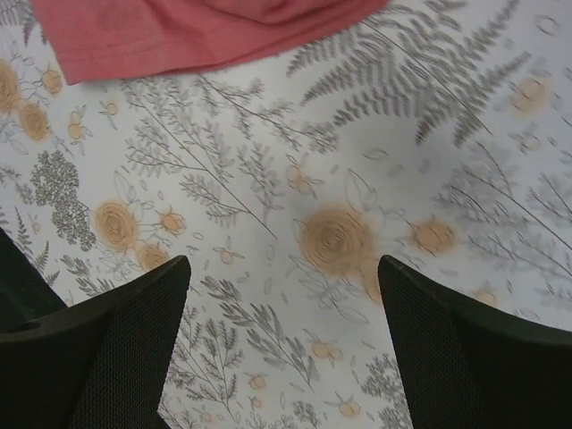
sideways offset of the floral cloth at pixel (x=406, y=136) from fingertips:
Right 64 mm
depth to the pink cloth at pixel (x=102, y=39):
223 mm
left/right shift for the pink cloth at pixel (x=102, y=39):
Left 118 mm
the floral cloth at pixel (x=406, y=136) depth along approach from the fingertips:
71 mm
